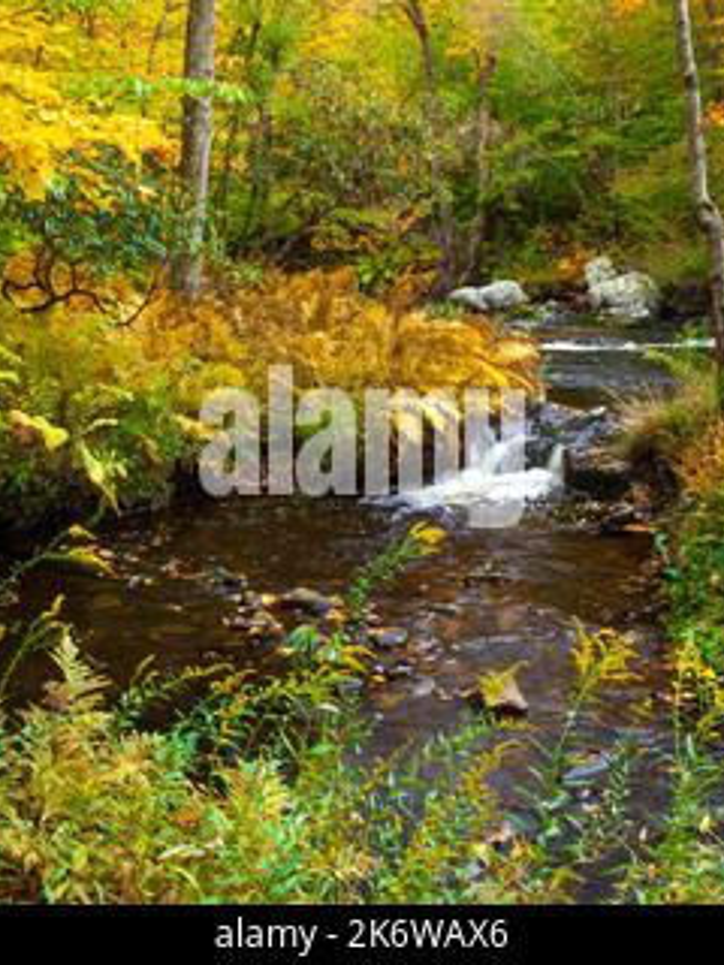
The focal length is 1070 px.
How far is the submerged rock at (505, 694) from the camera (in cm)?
574.0
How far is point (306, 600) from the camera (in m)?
7.254
